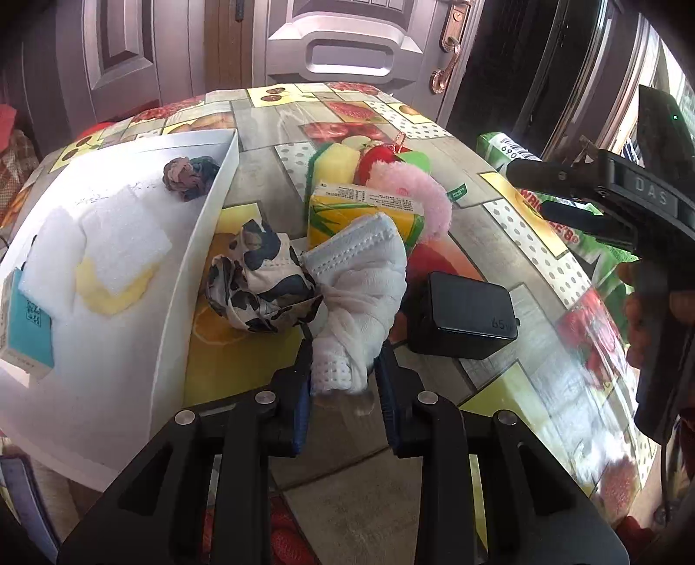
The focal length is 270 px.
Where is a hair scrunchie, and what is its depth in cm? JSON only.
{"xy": [188, 175], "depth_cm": 18.7}
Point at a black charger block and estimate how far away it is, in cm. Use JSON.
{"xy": [464, 313], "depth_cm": 14.2}
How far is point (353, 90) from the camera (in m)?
0.456
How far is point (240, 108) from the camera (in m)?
0.352
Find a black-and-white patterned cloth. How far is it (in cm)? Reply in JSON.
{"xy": [260, 286], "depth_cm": 11.8}
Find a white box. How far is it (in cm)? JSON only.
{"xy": [195, 243], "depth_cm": 14.4}
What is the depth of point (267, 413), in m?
0.069
